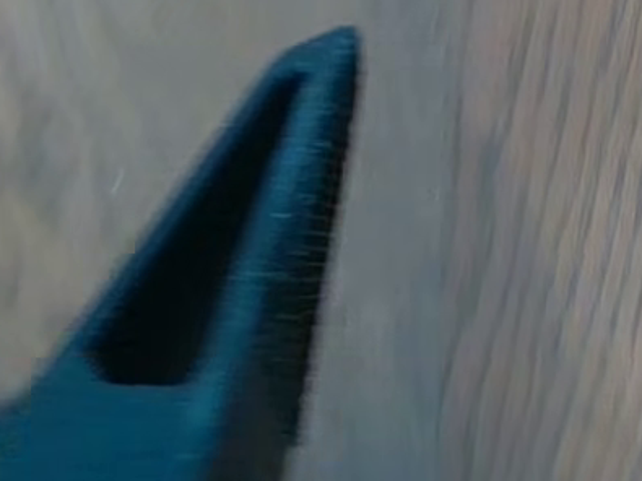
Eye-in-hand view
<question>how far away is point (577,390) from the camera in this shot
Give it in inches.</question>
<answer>14.4 in.</answer>
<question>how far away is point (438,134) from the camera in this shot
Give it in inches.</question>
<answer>12.4 in.</answer>
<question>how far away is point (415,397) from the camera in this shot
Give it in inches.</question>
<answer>15.9 in.</answer>
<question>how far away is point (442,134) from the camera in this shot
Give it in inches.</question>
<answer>12.4 in.</answer>
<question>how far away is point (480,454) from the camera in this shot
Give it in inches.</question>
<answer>16.2 in.</answer>
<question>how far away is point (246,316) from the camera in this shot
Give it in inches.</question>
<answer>3.5 in.</answer>
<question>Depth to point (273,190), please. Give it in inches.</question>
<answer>4.0 in.</answer>
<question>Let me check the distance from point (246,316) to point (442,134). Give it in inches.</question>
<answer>9.2 in.</answer>
